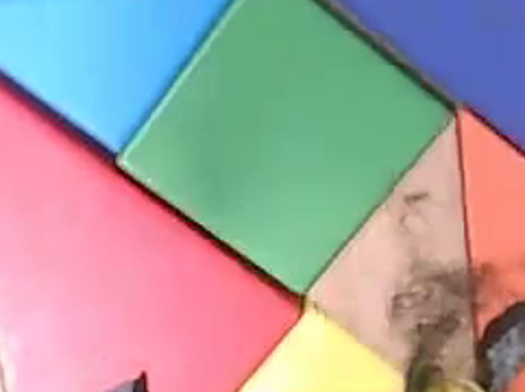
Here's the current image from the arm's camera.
**Question:** How wide does the small green block measure (cm)? Tell me briefly.
**Answer:** 3.5 cm wide.

**Question:** How far is the red triangle at (105, 290) from where the picture was taken (cm)? Tell me briefly.
**Answer:** Close to 15.6 cm.

**Question:** Work out how far the small green block is from the camera's viewpoint. I need it in cm. Tell me briefly.
**Answer:** It's 14.6 cm away.

